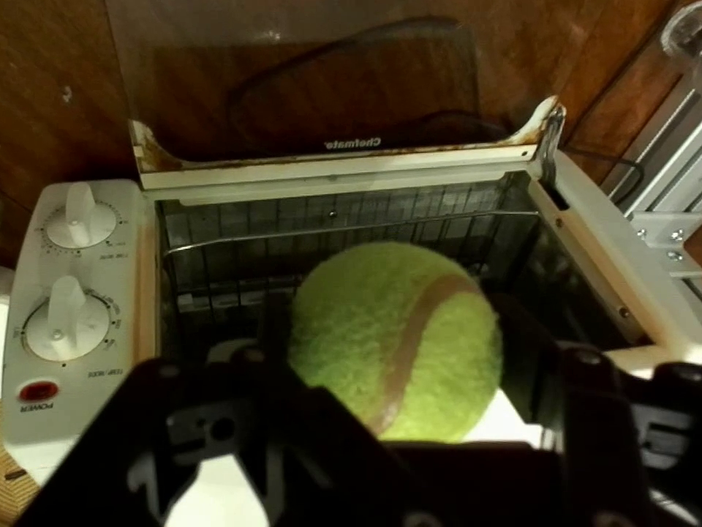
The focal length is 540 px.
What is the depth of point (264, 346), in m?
0.127
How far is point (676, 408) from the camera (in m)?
0.111
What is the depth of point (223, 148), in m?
0.368
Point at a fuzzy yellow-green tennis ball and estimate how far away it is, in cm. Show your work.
Pixel: (395, 337)
Edge pixels: (313, 271), (488, 403)
Size in the image = √((488 − 313)² + (403 − 271)²) = 219 px
Actual size ≈ 5.8 cm
Distance = focal length × actual size ÷ size in the image = 540 × 5.8 ÷ 219 = 14.3 cm
